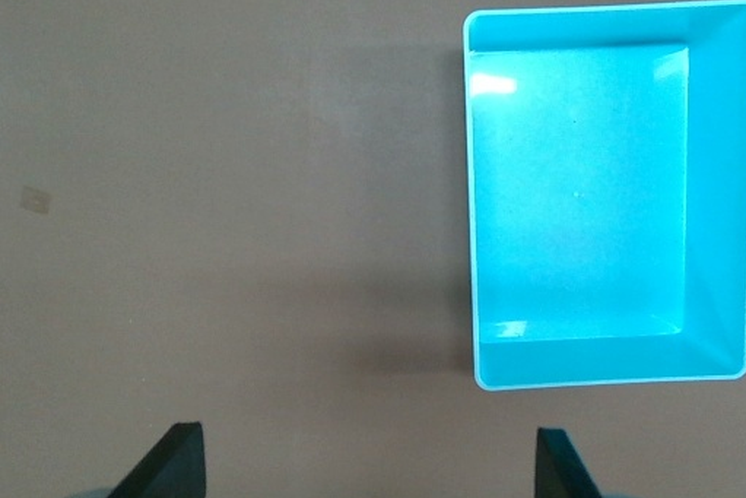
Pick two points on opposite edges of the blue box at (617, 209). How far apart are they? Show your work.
Real size ≈ 32.1 cm
Opposite edges: (611, 7), (623, 382)
Size in the image = √((623 - 611)² + (382 - 7)²) = 375 px
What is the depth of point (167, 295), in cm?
58.6
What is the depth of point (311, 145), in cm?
56.6
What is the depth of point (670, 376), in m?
0.50
